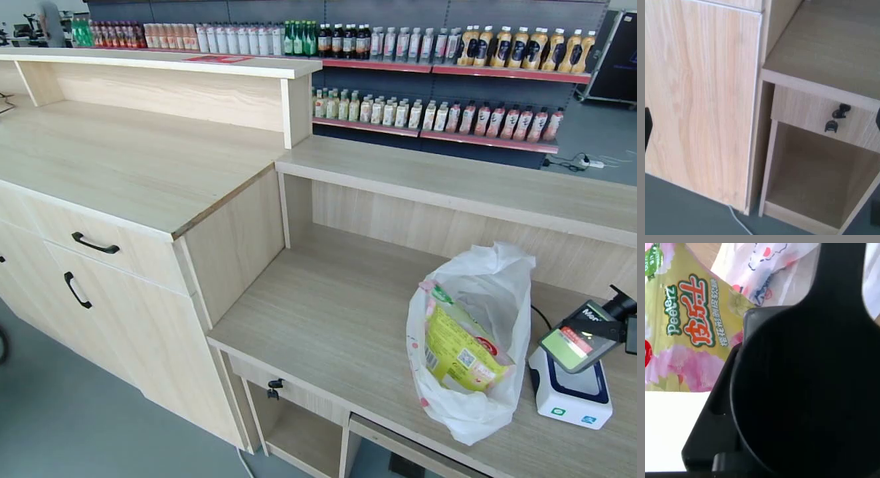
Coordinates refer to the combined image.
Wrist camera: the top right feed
Input: Say the depth of the cabinet doors seen at <674, 78>. Round it.
Output: about 65 cm
Input: What distance is the surface at <822, 70> from the camera at? Round it.
Output: about 56 cm
Input: The surface at <704, 212> or the surface at <746, 178>, which one's closer?
Output: the surface at <746, 178>
Input: The surface at <753, 89> and the surface at <773, 228>: which is further from the camera?
Output: the surface at <773, 228>
Input: Compute the depth of the surface at <813, 216> in camera coordinates. Round it.
Output: about 94 cm
